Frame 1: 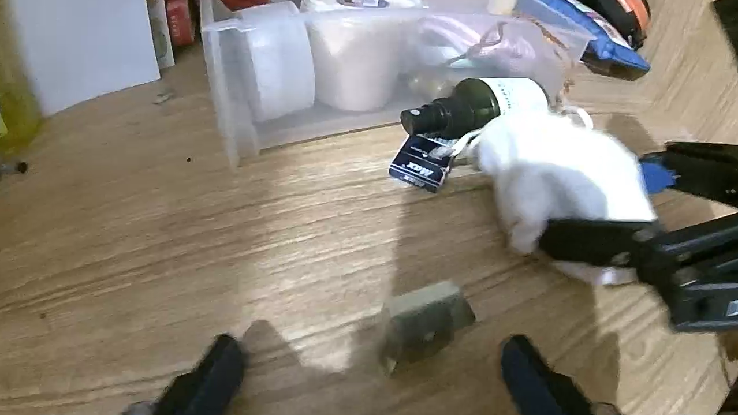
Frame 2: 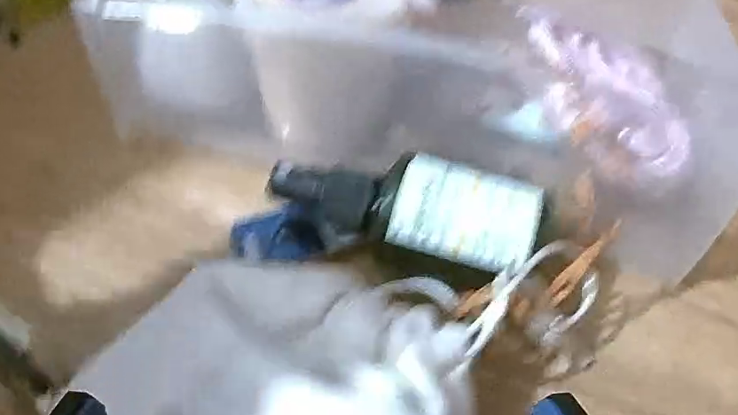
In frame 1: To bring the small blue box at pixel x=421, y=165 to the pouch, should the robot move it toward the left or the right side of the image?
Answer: right
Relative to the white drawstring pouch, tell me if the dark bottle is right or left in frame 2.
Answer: right
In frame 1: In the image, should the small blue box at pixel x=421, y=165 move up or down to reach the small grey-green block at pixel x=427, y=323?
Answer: down
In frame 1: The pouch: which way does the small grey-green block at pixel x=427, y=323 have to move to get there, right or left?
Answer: right
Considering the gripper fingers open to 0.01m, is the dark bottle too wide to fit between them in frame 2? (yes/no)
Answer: yes
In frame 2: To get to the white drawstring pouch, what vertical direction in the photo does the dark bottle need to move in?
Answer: down
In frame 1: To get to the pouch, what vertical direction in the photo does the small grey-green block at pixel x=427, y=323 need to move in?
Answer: up
